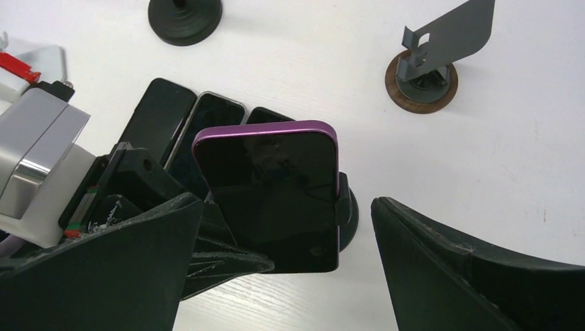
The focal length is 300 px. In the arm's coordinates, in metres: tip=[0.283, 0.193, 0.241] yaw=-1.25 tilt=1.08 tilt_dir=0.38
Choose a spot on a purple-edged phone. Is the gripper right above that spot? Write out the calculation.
Purple-edged phone: pixel (267, 163)
Where the gripper would land: (290, 204)
Gap right in the image ~ -0.010 m
Gap up in the image ~ 0.019 m
Image right, in the arm's axes = (cos(yaw), sin(yaw)) = (cos(-1.25), sin(-1.25)) = (0.315, -0.949)
Image up, in the arm's axes = (-sin(yaw), cos(yaw)) = (0.949, 0.315)
Move = gap right * image right + gap up * image up = -0.010 * (0.315, -0.949) + 0.019 * (0.949, 0.315) = (0.015, 0.015) m
Goal = tip + move = (0.283, 0.193) + (0.015, 0.015) = (0.298, 0.208) m
Distance to move = sqrt(0.015**2 + 0.015**2) = 0.021 m
Lined up (within 0.02 m)? 0.021 >= 0.02, so no
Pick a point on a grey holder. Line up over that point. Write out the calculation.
Grey holder: pixel (459, 31)
Where the gripper would land: (290, 204)
Gap right in the image ~ 0.160 m
Gap up in the image ~ 0.179 m
Image right, in the arm's axes = (cos(yaw), sin(yaw)) = (cos(-1.25), sin(-1.25)) = (0.315, -0.949)
Image up, in the arm's axes = (-sin(yaw), cos(yaw)) = (0.949, 0.315)
Move = gap right * image right + gap up * image up = 0.160 * (0.315, -0.949) + 0.179 * (0.949, 0.315) = (0.220, -0.095) m
Goal = tip + move = (0.283, 0.193) + (0.220, -0.095) = (0.503, 0.098) m
Distance to move = sqrt(0.220**2 + (-0.095)**2) = 0.240 m
Lined up before the move (within 0.02 m)? 0.240 >= 0.02, so no
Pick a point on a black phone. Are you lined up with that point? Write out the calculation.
Black phone: pixel (163, 109)
Where the gripper would land: (290, 204)
Gap right in the image ~ -0.198 m
Gap up in the image ~ 0.145 m
Image right, in the arm's axes = (cos(yaw), sin(yaw)) = (cos(-1.25), sin(-1.25)) = (0.315, -0.949)
Image up, in the arm's axes = (-sin(yaw), cos(yaw)) = (0.949, 0.315)
Move = gap right * image right + gap up * image up = -0.198 * (0.315, -0.949) + 0.145 * (0.949, 0.315) = (0.075, 0.234) m
Goal = tip + move = (0.283, 0.193) + (0.075, 0.234) = (0.358, 0.427) m
Distance to move = sqrt(0.075**2 + 0.234**2) = 0.246 m
Lined up (within 0.02 m)? 0.246 >= 0.02, so no
